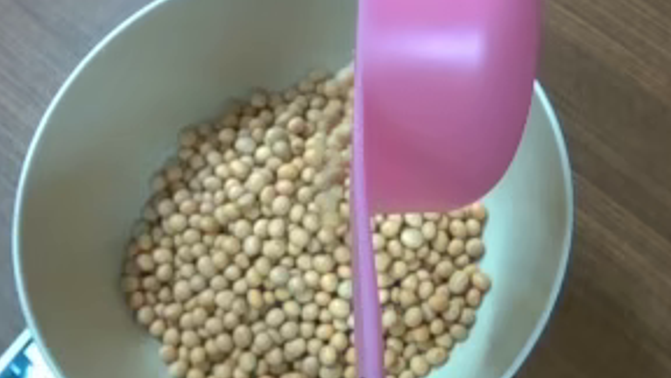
1. In this picture, how far from the camera is the surface at <625, 211>?
[A] 31.7 centimetres [B] 98.3 centimetres [C] 55.8 centimetres
[A]
2. what depth is the surface at <602, 33> at
[A] 58.7 centimetres [B] 35.1 centimetres
[B]
3. Find the depth of the surface at <154, 367>.
[A] 13.1 centimetres [B] 25.8 centimetres
[B]
4. How far does the camera sit from the surface at <292, 3>?
[A] 14.7 centimetres [B] 27.3 centimetres
[B]
